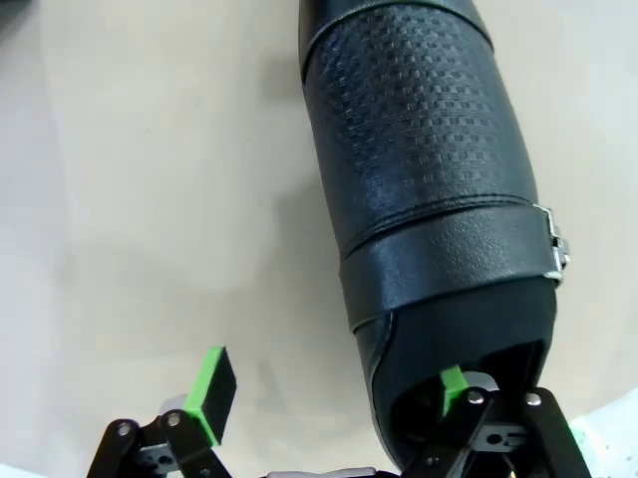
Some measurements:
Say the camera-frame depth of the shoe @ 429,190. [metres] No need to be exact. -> 0.10m.
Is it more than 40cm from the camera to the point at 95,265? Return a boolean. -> False
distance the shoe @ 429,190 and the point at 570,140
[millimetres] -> 139mm.
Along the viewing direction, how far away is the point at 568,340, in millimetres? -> 214mm.
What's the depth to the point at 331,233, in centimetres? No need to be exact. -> 18cm.
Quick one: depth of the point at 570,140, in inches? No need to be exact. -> 7in.
